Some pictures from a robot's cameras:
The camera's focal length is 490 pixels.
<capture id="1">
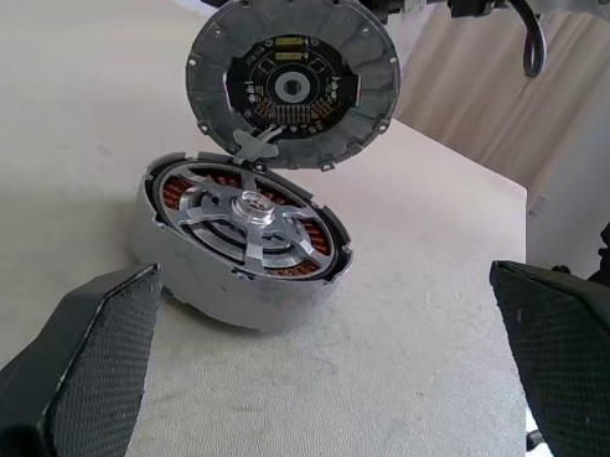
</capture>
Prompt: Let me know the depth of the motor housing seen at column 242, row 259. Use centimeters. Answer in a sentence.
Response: In camera coordinates, the motor housing seen at column 242, row 259 has a depth of 18.6cm.

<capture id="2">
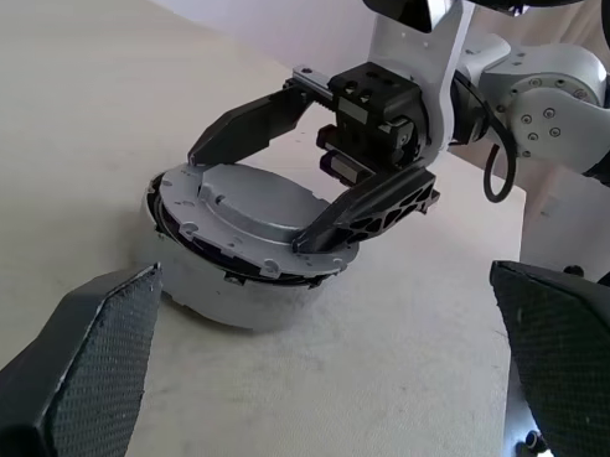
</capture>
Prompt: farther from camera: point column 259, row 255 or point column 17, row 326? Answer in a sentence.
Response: Of point column 259, row 255 and point column 17, row 326, the one farther from the camera is point column 259, row 255.

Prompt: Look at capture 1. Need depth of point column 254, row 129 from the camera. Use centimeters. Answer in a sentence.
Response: The range from the camera to point column 254, row 129 is 21.9cm.

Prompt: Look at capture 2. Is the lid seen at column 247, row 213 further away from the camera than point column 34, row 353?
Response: yep

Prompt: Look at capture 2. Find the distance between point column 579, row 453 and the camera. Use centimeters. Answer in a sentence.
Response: The camera sees point column 579, row 453 at a depth of 7.5cm.

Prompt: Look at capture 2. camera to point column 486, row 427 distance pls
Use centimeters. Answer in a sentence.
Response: Seen from the camera, point column 486, row 427 lies at a depth of 22.1cm.

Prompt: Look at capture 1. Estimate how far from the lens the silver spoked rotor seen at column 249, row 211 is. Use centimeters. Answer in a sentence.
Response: The distance from the camera to the silver spoked rotor seen at column 249, row 211 is 20.6cm.

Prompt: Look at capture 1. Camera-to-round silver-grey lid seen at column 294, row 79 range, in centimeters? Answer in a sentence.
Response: Seen from the camera, the round silver-grey lid seen at column 294, row 79 lies at a depth of 20.3cm.

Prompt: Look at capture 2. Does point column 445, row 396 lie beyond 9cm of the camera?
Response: yep

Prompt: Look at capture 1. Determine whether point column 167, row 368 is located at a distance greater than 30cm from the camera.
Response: nope

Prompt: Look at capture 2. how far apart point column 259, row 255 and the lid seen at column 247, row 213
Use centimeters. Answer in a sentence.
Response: Between point column 259, row 255 and the lid seen at column 247, row 213, the distance is 2.0cm.

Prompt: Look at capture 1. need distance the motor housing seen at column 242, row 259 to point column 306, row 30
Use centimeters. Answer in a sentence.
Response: Measured in 3D, the distance from the motor housing seen at column 242, row 259 to point column 306, row 30 is 9.3cm.

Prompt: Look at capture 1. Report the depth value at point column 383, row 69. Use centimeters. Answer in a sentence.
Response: The z-distance from the camera to point column 383, row 69 is 19.7cm.

